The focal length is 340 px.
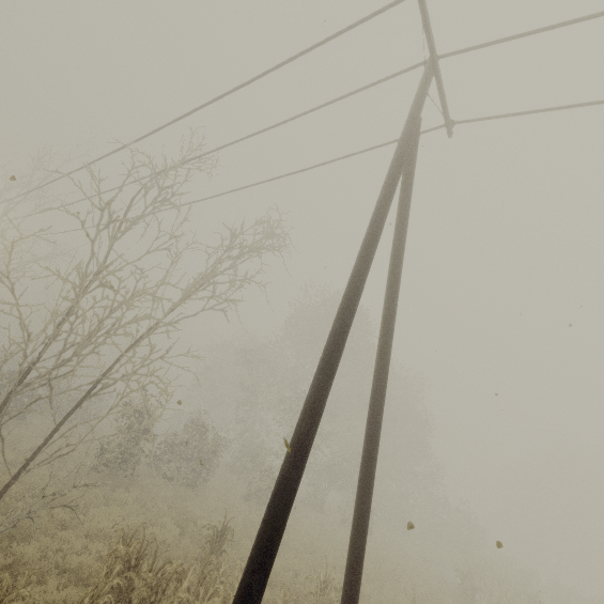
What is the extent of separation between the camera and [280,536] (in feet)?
11.6

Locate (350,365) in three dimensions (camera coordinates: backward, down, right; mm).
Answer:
(-31076, 5774, 4336)

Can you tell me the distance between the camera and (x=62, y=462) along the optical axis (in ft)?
50.5

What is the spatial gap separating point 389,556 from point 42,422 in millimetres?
22637

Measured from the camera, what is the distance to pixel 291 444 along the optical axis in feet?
12.8

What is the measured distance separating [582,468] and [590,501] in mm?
3900

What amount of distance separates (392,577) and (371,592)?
3.90m

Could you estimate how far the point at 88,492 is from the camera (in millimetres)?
12047

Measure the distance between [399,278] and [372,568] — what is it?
56.6ft

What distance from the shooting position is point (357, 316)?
31.8 m

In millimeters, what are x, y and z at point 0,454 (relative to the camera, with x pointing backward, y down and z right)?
(-12419, 5725, -11247)

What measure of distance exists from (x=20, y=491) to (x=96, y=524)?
9.21 ft

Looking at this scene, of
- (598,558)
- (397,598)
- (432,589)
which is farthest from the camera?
(598,558)

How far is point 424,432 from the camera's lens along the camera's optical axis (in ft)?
114

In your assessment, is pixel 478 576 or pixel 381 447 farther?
pixel 381 447

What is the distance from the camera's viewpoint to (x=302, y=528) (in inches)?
727

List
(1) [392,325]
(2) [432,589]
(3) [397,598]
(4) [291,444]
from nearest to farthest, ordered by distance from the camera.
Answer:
(4) [291,444] < (1) [392,325] < (3) [397,598] < (2) [432,589]

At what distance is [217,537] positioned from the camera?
10177mm

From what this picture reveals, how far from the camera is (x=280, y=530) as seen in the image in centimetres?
354

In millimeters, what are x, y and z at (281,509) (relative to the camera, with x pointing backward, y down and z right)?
(-3592, 2196, -217)

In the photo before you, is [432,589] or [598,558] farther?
[598,558]

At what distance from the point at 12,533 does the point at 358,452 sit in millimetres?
23542

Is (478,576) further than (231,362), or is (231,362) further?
(231,362)
